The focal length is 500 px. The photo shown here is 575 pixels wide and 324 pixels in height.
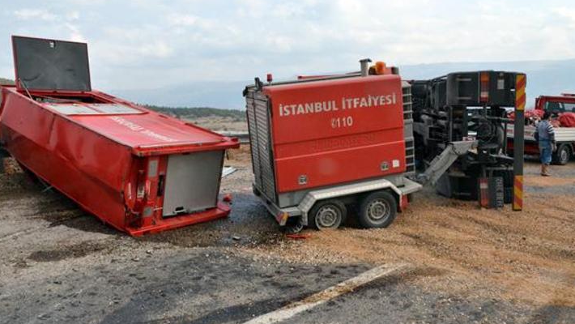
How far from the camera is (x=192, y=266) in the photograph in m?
5.52

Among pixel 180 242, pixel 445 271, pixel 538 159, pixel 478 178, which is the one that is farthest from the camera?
pixel 538 159

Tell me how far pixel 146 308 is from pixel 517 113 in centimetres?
646

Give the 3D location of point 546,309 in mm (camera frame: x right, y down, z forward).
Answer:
(2306, 1310, 4492)

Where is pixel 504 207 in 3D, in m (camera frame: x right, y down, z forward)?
(3.60, 0.76, 8.33)

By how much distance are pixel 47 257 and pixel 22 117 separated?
364cm

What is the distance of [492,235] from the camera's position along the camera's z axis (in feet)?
22.4

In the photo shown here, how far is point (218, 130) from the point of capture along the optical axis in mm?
19101

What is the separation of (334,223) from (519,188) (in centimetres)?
328

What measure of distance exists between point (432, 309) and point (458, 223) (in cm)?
326

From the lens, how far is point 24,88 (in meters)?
9.14

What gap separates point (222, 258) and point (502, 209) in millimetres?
4928

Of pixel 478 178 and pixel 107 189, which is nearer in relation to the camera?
pixel 107 189

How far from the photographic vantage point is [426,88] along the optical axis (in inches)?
417

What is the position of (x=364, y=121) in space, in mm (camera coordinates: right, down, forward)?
(1042, -551, 6781)

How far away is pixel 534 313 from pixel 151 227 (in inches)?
182

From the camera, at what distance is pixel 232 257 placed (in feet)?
19.1

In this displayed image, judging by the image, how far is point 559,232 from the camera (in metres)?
6.98

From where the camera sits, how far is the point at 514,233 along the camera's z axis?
22.6 feet

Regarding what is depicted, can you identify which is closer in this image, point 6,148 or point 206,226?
point 206,226

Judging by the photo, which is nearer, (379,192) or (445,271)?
(445,271)

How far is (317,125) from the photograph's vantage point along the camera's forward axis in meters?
6.57

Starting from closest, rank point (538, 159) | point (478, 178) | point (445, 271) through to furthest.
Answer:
1. point (445, 271)
2. point (478, 178)
3. point (538, 159)
